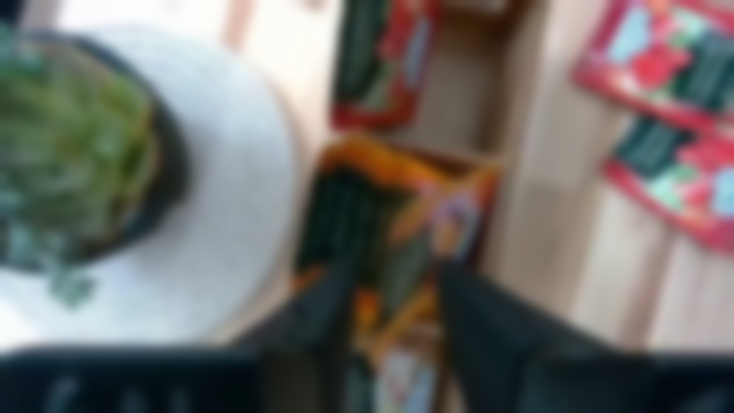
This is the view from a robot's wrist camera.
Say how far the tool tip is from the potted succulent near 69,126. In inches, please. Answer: 5.2 inches
